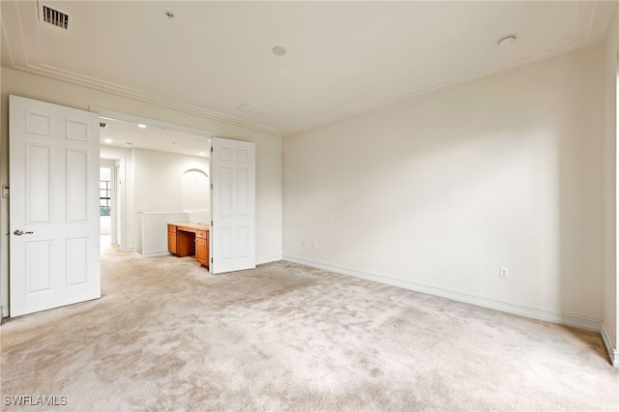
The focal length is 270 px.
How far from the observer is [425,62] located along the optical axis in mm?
2992

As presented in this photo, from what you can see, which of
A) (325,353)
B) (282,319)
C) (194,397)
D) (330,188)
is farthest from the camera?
(330,188)

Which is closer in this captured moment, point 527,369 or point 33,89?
point 527,369

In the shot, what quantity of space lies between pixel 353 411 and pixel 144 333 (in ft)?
6.72

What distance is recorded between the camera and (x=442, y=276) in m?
3.53

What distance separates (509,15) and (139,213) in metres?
7.72

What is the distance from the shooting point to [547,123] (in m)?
2.79

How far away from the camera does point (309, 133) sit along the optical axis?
17.6 feet

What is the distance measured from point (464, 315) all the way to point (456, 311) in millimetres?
112

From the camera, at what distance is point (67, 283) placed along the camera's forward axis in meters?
3.22

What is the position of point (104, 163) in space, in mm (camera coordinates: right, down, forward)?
(-5974, -1229, 7824)

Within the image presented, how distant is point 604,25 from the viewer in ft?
7.62

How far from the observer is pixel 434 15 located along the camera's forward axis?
2.26 meters

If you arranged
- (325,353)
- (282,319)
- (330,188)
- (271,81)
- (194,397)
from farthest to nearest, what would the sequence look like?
1. (330,188)
2. (271,81)
3. (282,319)
4. (325,353)
5. (194,397)

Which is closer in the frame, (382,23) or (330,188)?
(382,23)

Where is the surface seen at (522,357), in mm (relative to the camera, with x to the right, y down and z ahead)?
(1693, 1202, 2127)

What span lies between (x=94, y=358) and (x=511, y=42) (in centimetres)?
461

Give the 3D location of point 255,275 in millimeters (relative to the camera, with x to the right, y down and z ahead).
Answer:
(-928, 1196, 4633)

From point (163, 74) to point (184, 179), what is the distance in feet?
15.8

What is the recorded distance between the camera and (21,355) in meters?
2.14

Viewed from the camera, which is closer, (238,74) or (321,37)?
(321,37)

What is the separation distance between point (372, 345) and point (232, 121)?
430 cm

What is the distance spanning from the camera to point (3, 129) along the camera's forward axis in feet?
9.53
